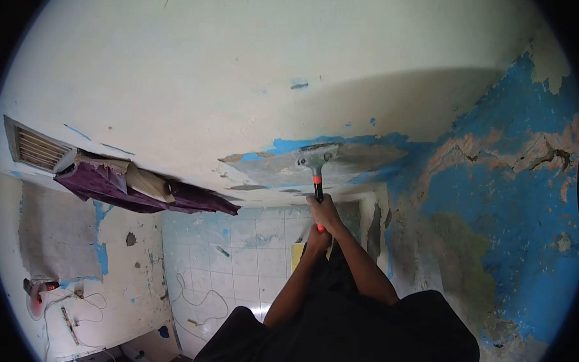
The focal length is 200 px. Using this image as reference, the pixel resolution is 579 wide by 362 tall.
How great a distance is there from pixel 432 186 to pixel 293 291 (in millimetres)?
459

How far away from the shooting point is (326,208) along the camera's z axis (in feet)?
1.570

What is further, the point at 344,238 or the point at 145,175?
the point at 145,175

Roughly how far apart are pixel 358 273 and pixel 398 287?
0.419m

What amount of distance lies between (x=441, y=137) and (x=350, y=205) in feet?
5.057

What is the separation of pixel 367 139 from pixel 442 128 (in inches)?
7.03

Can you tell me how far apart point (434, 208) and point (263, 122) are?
1.517 ft

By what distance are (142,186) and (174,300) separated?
2410 millimetres

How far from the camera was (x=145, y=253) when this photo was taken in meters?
1.847

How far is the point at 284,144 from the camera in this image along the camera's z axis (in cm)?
43.0

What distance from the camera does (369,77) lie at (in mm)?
226

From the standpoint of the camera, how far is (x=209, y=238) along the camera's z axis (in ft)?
6.712

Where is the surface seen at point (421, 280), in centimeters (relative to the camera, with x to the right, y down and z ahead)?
(40.3, 29.9, 44.6)

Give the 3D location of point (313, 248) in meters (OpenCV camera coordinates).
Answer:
(0.066, 0.183, 0.510)

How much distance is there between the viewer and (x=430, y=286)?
386mm

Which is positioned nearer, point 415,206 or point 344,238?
point 344,238

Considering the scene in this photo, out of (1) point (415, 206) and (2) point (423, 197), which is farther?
(1) point (415, 206)

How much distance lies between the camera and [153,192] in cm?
56.2

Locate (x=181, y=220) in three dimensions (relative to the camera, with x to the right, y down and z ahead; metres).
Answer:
(-1.362, 0.492, 2.204)

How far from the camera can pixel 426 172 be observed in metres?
0.460

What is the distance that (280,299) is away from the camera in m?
0.439
